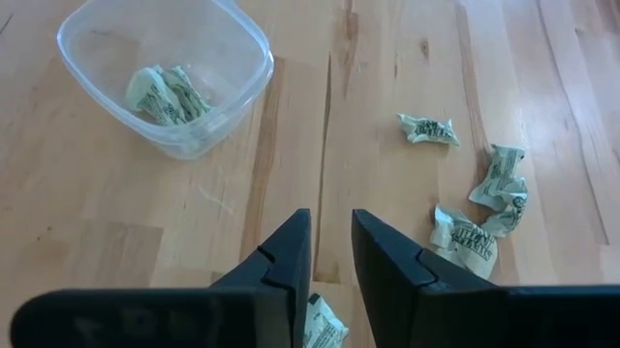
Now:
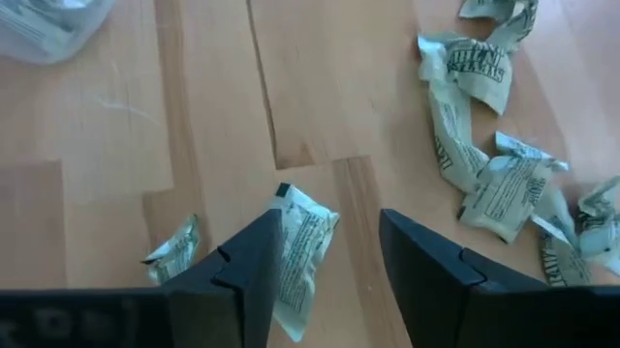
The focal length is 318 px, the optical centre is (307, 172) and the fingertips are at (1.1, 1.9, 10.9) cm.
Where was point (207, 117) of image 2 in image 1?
[274, 224]
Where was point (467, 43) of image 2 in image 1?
[469, 226]
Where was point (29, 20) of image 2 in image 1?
[180, 131]
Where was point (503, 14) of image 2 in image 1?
[499, 207]
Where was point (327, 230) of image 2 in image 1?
[339, 341]
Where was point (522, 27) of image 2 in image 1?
[510, 224]
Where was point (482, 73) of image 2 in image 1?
[476, 251]
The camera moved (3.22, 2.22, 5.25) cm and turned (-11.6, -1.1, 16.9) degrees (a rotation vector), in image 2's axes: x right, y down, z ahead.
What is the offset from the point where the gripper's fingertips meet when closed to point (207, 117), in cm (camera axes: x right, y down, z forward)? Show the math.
Match in image 1: (274, 224)
Lens distortion: small
With the camera's turn undone = (274, 224) rotated by (11.6, 1.1, -16.9) degrees = (287, 166)
Parallax in x = 287 - 207 = 80 px
Pixels from centre = 287 - 307 = -20 px
Depth = (focal length * move right - pixels from centre * move ahead) / parallax = (318 * 3.22 - (-20) * 5.25) / 80 = (1023.96 - (-105)) / 80 = 1128.96 / 80 = 14.1 cm
Right of the camera = (x - centre x) * depth / focal length = (207 - 307) * 14.1 / 318 = -4.4 cm
Down from the camera = (y - centre y) * depth / focal length = (117 - 172) * 14.1 / 318 = -2.4 cm
Offset = (right, down, depth) - fingertips = (-4.4, -2.4, 14.1) - (1.1, 1.9, 10.9) = (-5.5, -4.3, 3.2) cm
Would the fingertips close on that exact spot? no
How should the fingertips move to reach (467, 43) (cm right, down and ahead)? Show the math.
Match in image 1: (469, 226)
Lens distortion: small
With the camera's turn undone = (469, 226) rotated by (11.6, 1.1, -16.9) degrees = (476, 112)
Parallax in y = 112 - 43 = 69 px
Pixels from centre = 112 - 172 = -60 px
Depth = (focal length * move down - pixels from centre * move ahead) / parallax = (318 * 2.22 - (-60) * 5.25) / 69 = (705.96 - (-315)) / 69 = 1020.96 / 69 = 14.8 cm
Right of the camera = (x - centre x) * depth / focal length = (467 - 307) * 14.8 / 318 = 7.4 cm
Down from the camera = (y - centre y) * depth / focal length = (43 - 172) * 14.8 / 318 = -6.0 cm
Offset = (right, down, depth) - fingertips = (7.4, -6.0, 14.8) - (1.1, 1.9, 10.9) = (6.3, -7.9, 3.9) cm
Would the fingertips close on that exact spot? no
